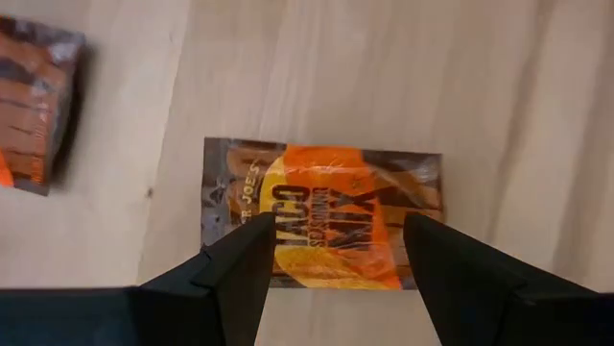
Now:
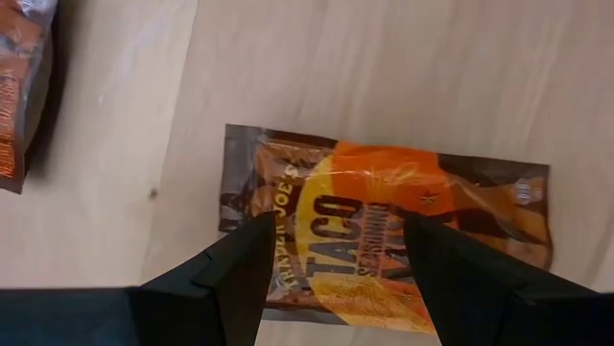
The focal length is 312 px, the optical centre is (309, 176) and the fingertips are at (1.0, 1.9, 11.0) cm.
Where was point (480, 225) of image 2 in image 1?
[394, 199]
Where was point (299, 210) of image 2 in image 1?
[261, 197]
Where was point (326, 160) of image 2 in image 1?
[280, 158]
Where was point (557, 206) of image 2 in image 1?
[448, 181]
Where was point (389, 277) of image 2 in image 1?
[333, 246]
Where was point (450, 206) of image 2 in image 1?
[371, 187]
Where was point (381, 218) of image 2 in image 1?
[323, 200]
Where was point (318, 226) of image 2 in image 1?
[276, 208]
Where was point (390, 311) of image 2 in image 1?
[337, 273]
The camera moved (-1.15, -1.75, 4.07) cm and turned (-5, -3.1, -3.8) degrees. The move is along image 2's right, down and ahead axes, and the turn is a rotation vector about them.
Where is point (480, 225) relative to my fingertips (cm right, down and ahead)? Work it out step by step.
In image 1: (394, 199)
Lens distortion: small
Without the rotation = (394, 199) rotated by (5, 3.1, 3.8) degrees = (411, 178)
Parallax in x = 411 − 480 = -69 px
Pixels from centre = 411 − 309 = 102 px
Depth = (focal length × move right − pixels from centre × move ahead) ÷ parallax = (312 × (-1.15) − 102 × 4.07) ÷ (-69) = (-358.8 − 415.14) ÷ (-69) = -773.94 ÷ (-69) = 11.2 cm
Right of the camera = (x − centre x) × depth ÷ focal length = (480 − 309) × 11.2 ÷ 312 = 6.1 cm
Down from the camera = (y − centre y) × depth ÷ focal length = (225 − 176) × 11.2 ÷ 312 = 1.8 cm
Offset = (right, down, depth) − fingertips = (6.1, 1.8, 11.2) − (1.0, 1.9, 11.0) = (5.1, -0.1, 0.2) cm
Between the fingers? no
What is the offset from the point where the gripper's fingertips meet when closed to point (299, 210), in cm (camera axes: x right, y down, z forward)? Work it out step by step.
In image 1: (261, 197)
Lens distortion: small
Without the rotation = (261, 197) rotated by (5, 3.1, 3.8) degrees = (278, 167)
Parallax in y = 167 − 210 = -43 px
Pixels from centre = 167 − 176 = -9 px
Depth = (focal length × move down − pixels from centre × move ahead) ÷ parallax = (312 × (-1.75) − (-9) × 4.07) ÷ (-43) = (-546 − (-36.63)) ÷ (-43) = -509.37 ÷ (-43) = 11.8 cm
Right of the camera = (x − centre x) × depth ÷ focal length = (299 − 309) × 11.8 ÷ 312 = -0.4 cm
Down from the camera = (y − centre y) × depth ÷ focal length = (210 − 176) × 11.8 ÷ 312 = 1.3 cm
Offset = (right, down, depth) − fingertips = (-0.4, 1.3, 11.8) − (1.0, 1.9, 11.0) = (-1.4, -0.6, 0.8) cm
Between the fingers? maybe
